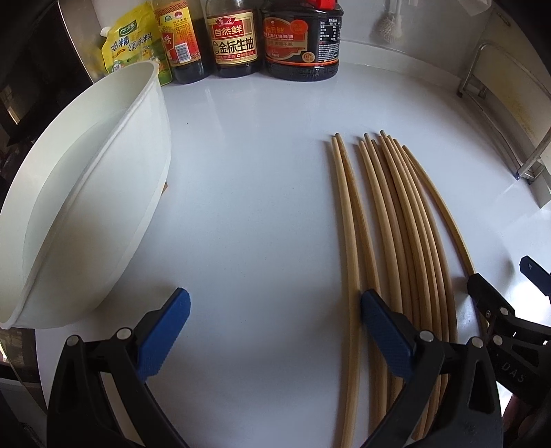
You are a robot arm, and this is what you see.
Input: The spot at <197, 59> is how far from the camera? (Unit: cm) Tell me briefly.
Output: From the lens, the spot at <197, 59> is about 20.2 cm away.
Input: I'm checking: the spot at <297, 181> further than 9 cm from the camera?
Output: Yes
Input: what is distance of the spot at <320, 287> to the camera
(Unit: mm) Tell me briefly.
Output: Measured from the camera, the spot at <320, 287> is 117 mm away.
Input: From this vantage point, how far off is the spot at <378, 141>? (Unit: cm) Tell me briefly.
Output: The depth of the spot at <378, 141> is 16.4 cm.
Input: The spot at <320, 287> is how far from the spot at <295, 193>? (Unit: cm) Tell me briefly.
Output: The 3D distance between the spot at <295, 193> and the spot at <320, 287> comes to 6.5 cm.
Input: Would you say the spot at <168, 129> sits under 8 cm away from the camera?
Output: No
